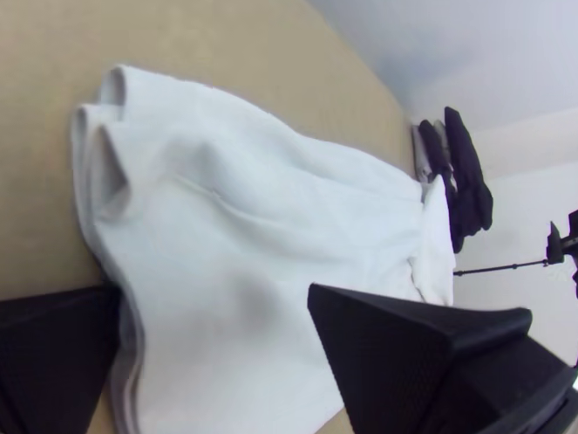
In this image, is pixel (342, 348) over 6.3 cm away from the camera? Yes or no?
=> Yes.
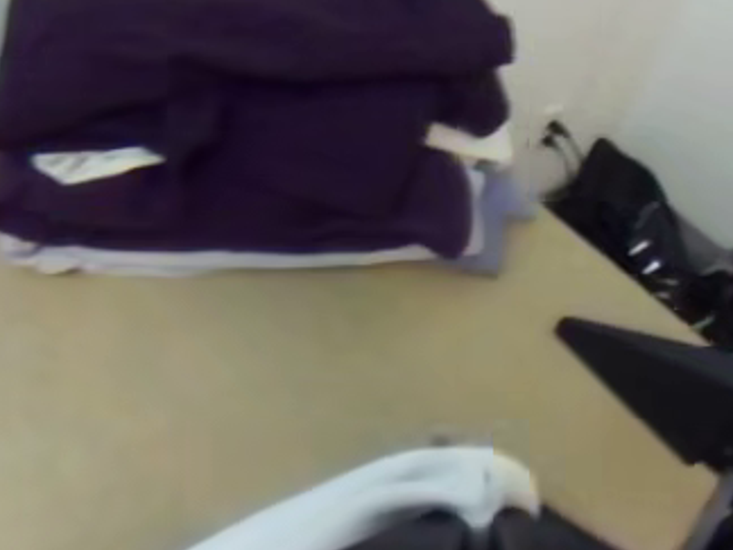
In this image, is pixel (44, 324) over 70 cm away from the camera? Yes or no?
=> No.
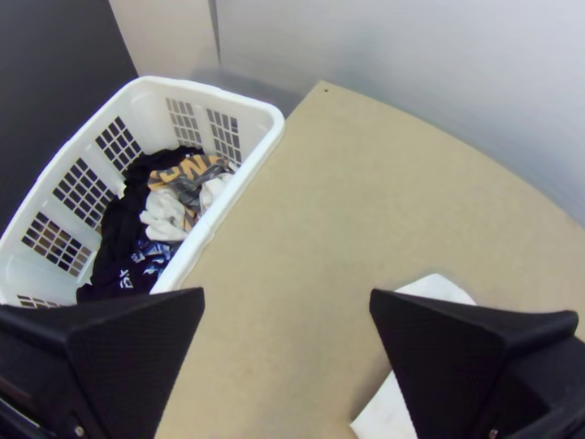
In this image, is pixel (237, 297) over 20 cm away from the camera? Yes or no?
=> Yes.
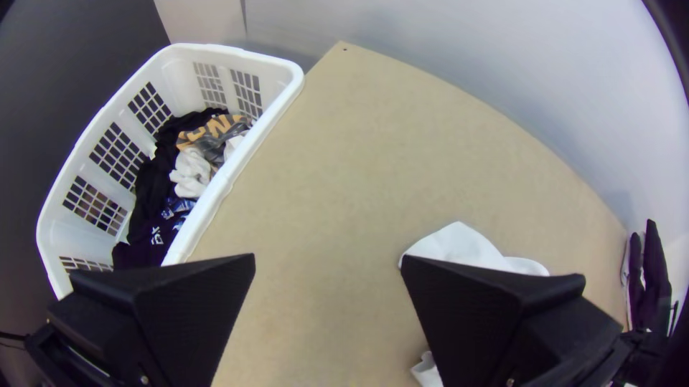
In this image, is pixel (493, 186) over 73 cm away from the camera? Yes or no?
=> No.
